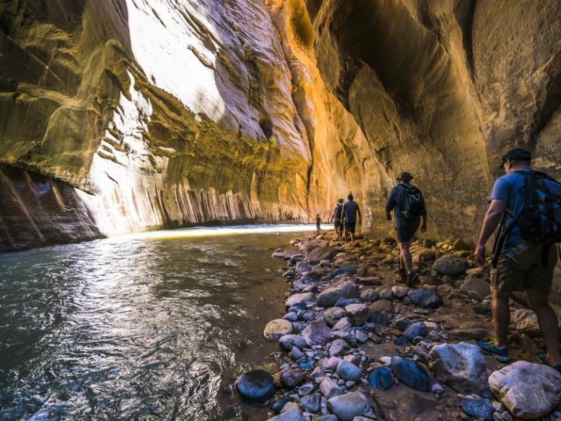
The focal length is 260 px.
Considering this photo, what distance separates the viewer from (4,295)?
3.88 m

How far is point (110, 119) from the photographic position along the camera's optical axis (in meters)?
12.3

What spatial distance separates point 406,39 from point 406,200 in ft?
12.1

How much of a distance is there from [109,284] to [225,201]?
17.3m

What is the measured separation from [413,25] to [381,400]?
637 centimetres

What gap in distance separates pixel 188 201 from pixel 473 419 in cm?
1835

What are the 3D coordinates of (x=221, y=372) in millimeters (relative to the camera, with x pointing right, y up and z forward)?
(-460, -1274, 2109)

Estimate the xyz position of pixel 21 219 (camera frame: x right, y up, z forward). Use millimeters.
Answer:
(-7570, -252, 8225)

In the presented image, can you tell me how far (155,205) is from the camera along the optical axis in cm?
1537

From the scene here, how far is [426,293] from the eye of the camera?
9.88 feet

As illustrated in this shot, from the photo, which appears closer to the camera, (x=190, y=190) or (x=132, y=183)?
(x=132, y=183)

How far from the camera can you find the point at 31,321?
302cm

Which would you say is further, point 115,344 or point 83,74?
point 83,74

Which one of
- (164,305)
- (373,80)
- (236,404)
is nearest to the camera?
(236,404)

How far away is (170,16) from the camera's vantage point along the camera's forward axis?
16296 millimetres

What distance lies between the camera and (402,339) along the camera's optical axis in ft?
7.54

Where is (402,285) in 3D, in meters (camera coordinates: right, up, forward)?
(1.73, -1.06, 3.63)

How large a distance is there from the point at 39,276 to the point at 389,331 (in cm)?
583

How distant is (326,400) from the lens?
167 cm

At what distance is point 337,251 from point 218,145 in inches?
607

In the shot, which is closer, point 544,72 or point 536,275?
point 536,275

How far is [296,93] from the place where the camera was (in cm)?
3259

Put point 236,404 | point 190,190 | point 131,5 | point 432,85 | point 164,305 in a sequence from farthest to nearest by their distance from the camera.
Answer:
point 190,190, point 131,5, point 432,85, point 164,305, point 236,404
